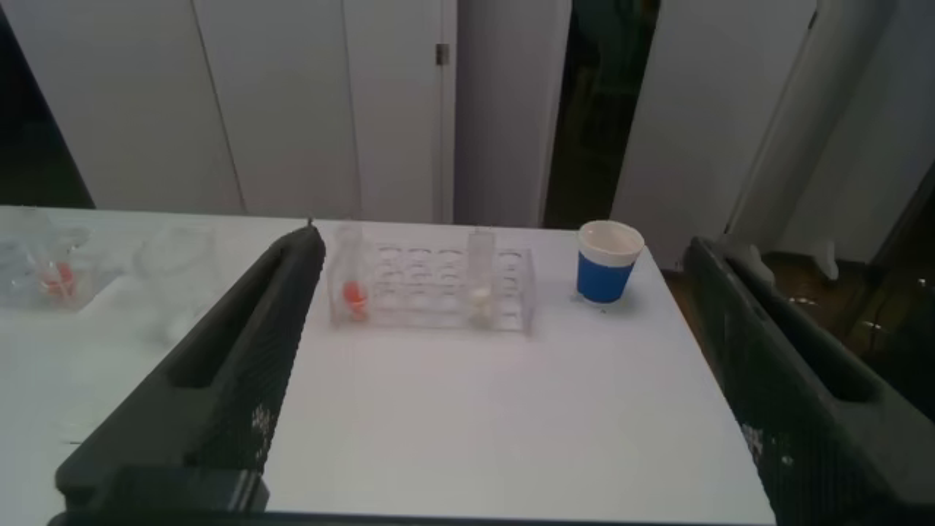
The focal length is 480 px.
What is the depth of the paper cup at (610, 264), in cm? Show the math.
Physical size ≈ 10.1 cm
Edges: (610, 221), (610, 301)
Size in pixels = 301 − 221 = 80 px
Depth = focal length × physical size / size in pixels = 480 × 10.1 / 80 = 60.6 cm
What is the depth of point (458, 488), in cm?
40.6
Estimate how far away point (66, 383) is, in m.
0.49
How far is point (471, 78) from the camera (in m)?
1.31
